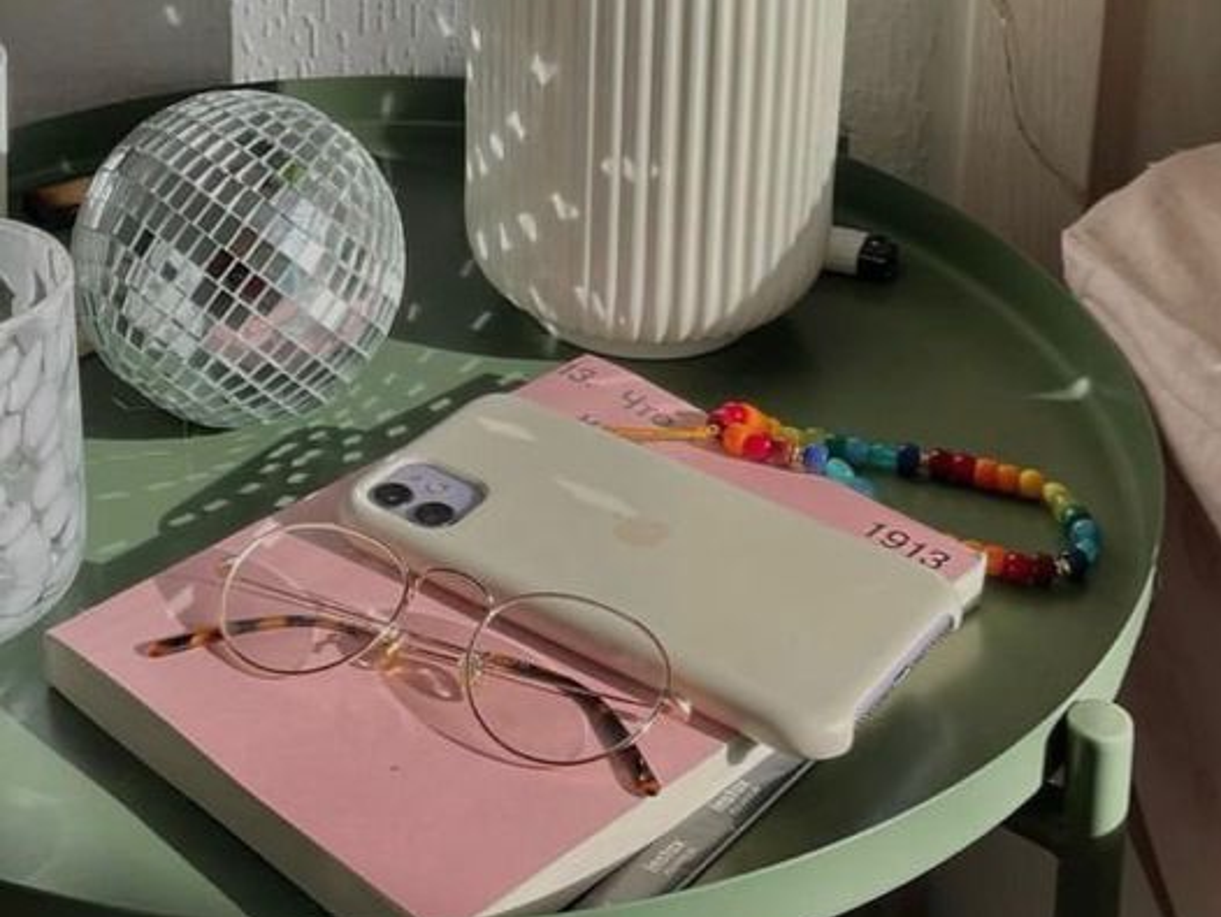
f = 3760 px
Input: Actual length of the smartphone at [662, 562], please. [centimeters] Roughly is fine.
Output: 16 centimeters.
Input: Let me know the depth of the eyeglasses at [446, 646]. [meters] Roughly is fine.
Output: 1.06 meters.
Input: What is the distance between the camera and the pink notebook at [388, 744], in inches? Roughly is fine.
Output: 40 inches.
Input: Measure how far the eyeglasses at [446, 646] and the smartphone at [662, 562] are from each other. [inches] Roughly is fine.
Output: 3 inches.
